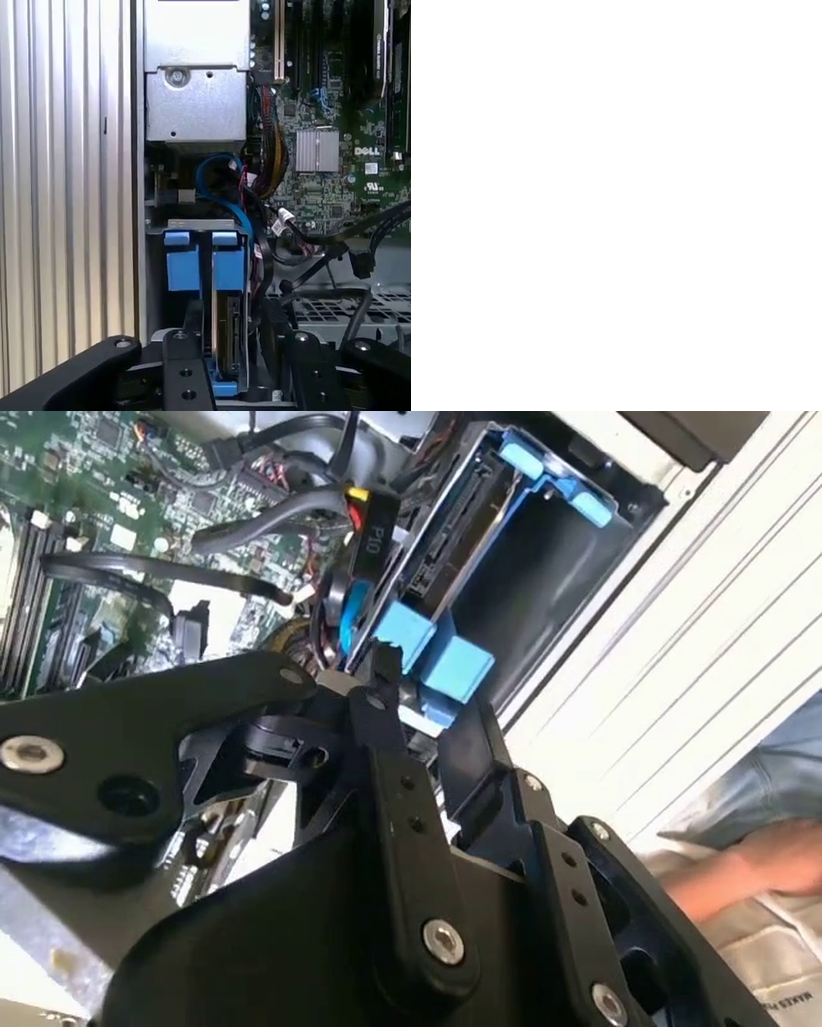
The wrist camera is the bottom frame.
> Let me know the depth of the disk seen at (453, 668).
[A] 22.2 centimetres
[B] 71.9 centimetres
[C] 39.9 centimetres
A
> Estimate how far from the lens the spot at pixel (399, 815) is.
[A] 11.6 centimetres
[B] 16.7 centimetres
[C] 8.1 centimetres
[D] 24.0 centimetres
C
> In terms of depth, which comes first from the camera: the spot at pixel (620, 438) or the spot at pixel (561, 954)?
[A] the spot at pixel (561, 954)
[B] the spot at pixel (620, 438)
A
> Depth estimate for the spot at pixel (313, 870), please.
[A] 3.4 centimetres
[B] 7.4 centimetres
B
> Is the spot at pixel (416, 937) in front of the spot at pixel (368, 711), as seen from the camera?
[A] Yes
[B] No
A
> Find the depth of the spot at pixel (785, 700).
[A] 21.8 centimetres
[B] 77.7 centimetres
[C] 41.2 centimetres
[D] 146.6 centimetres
C
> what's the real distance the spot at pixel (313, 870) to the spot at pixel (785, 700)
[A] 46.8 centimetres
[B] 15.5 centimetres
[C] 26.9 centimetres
A
